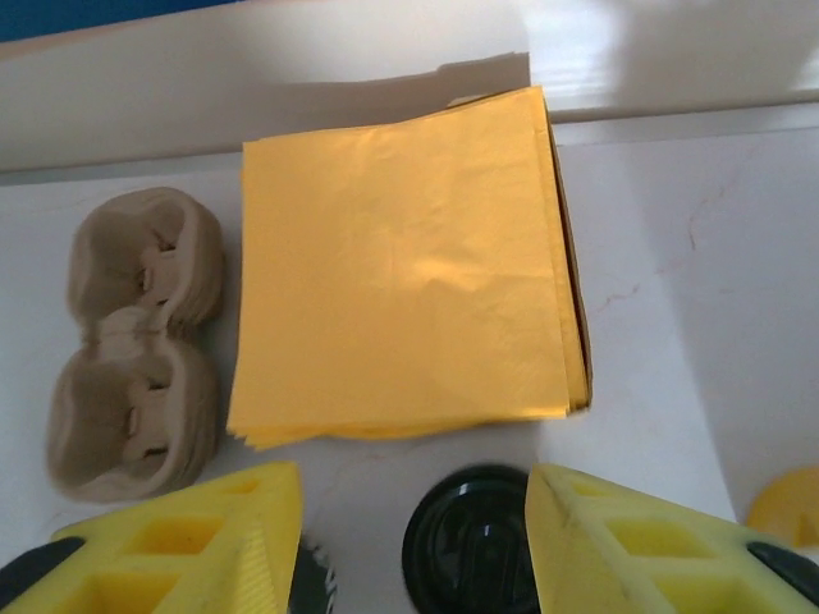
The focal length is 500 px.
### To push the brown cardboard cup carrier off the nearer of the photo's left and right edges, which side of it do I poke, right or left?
Right

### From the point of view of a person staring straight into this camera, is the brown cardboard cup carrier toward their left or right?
Right

